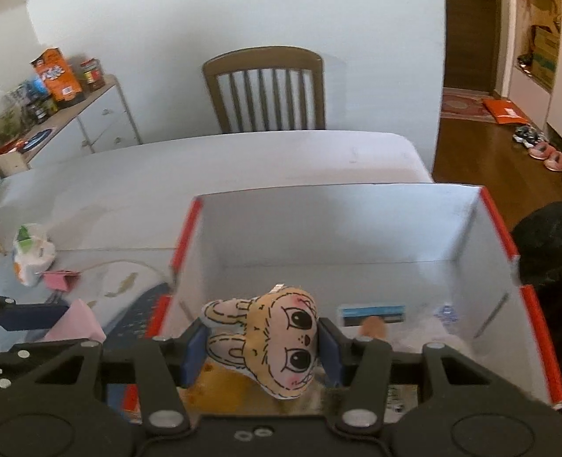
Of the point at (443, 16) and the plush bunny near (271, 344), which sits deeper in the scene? The point at (443, 16)
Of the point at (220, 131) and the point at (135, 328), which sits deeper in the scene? The point at (220, 131)
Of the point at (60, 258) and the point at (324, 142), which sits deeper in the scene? The point at (324, 142)
